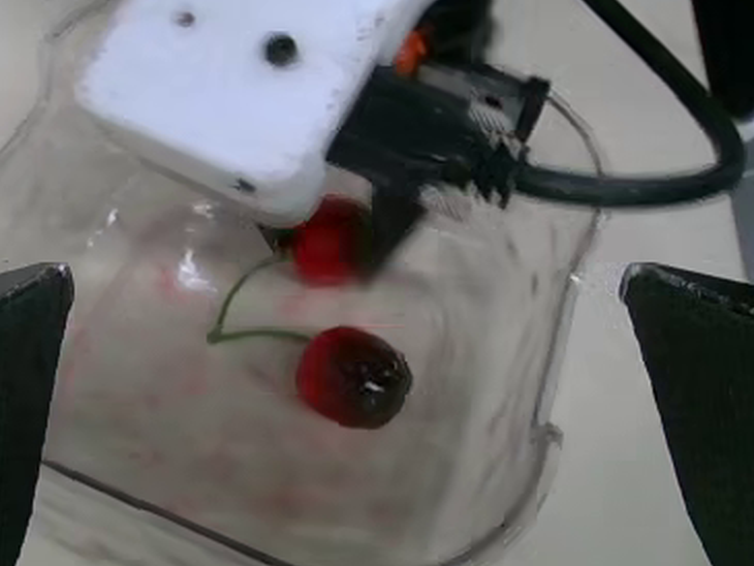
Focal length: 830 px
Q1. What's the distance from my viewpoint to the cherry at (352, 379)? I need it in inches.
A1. 9.1

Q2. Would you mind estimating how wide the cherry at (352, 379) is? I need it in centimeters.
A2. 3.2

